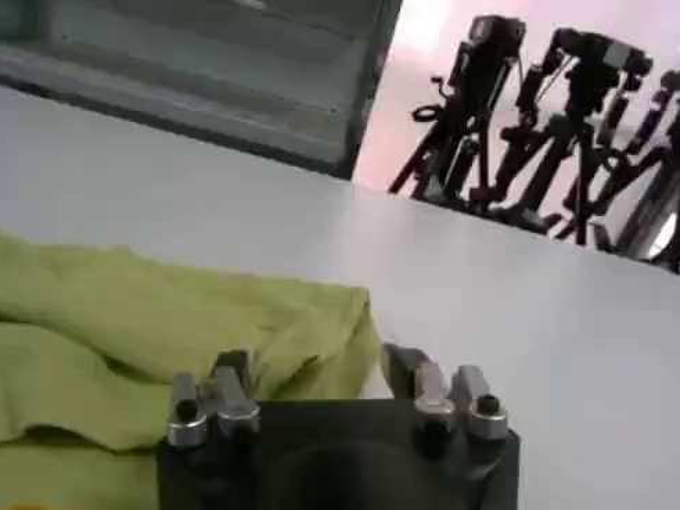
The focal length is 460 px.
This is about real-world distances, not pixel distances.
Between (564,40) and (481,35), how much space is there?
0.587 ft

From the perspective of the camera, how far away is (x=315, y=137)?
1012 mm

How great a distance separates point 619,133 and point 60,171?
1409 millimetres

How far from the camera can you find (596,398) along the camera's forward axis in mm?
300

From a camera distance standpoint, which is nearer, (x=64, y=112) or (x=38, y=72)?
(x=64, y=112)

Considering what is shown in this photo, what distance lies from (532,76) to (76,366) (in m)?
1.11

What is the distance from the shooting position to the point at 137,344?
22.2 centimetres

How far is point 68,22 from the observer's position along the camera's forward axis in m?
1.24

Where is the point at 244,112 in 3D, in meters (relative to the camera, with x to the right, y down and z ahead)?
(-0.223, -0.328, 1.057)

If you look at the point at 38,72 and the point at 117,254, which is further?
the point at 38,72

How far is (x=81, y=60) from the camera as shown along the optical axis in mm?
1111

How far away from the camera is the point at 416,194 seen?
3.626ft

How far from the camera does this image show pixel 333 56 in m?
1.26

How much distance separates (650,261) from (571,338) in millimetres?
960

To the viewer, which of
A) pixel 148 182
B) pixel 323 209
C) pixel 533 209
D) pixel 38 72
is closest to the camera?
pixel 148 182

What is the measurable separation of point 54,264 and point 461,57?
1066 millimetres

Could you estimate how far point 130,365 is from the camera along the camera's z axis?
0.706 ft

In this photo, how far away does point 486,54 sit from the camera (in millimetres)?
1026

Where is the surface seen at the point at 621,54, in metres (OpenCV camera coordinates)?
(0.625, -0.446, 1.063)

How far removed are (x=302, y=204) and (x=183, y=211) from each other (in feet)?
0.42

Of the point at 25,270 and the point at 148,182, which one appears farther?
the point at 148,182

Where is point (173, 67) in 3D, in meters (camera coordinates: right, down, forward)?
(-0.476, -0.536, 1.287)

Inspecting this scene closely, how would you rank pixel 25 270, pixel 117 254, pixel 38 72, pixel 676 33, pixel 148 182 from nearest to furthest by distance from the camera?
pixel 25 270, pixel 117 254, pixel 148 182, pixel 38 72, pixel 676 33
